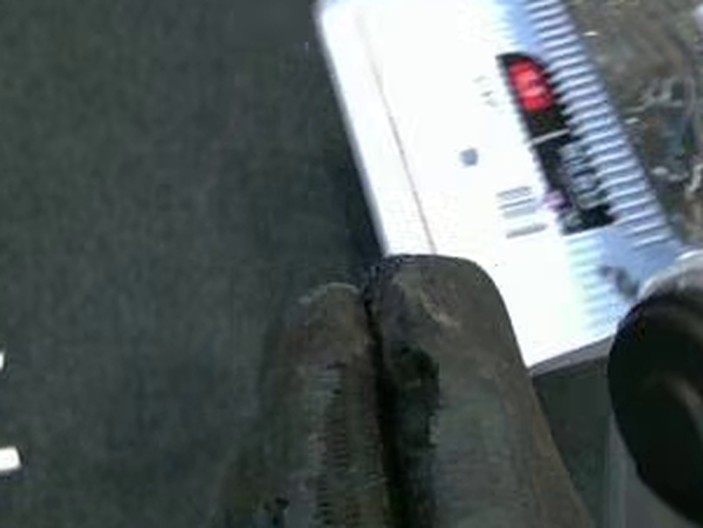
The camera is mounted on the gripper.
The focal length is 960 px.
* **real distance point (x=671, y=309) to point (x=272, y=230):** 34 centimeters.
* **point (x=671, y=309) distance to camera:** 33 centimeters.
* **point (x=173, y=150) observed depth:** 64 centimeters.
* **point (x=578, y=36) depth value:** 46 centimeters.
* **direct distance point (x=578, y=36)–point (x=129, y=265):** 30 centimeters.
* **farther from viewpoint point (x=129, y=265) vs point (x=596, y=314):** Point (x=129, y=265).
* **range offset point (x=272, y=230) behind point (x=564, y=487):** 56 centimeters.
